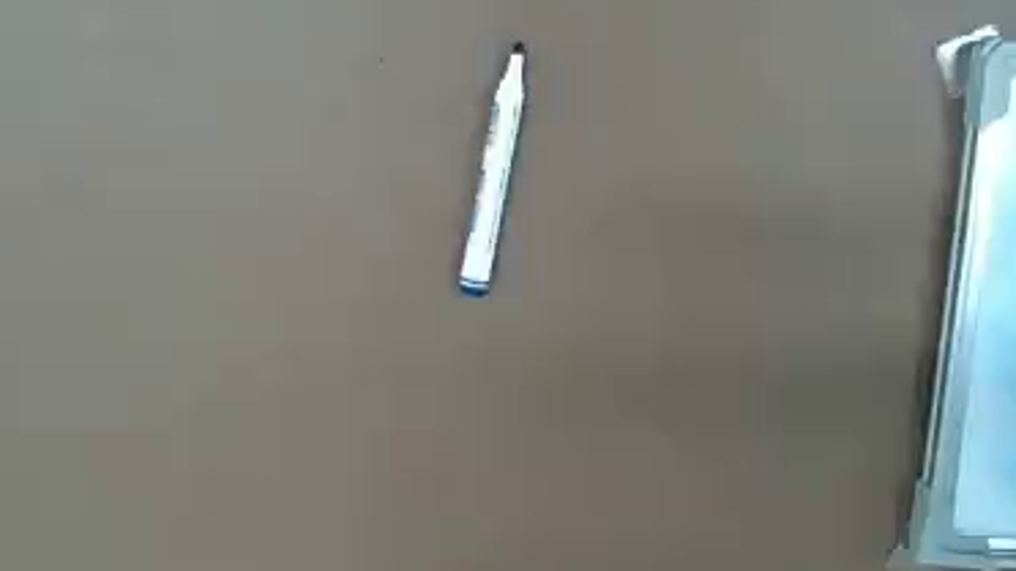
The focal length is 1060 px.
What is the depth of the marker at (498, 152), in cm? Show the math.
True span ≈ 13.4 cm
Endpoints: (472, 292), (519, 45)
Span in pixels = sqrt((519 - 472)^2 + (292 - 45)^2) = 251 px
Depth = focal length * true span / span in pixels = 1060 * 13.4 / 251 = 56.6 cm
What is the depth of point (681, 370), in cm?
59.4
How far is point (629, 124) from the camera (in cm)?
57.4
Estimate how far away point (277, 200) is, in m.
0.577
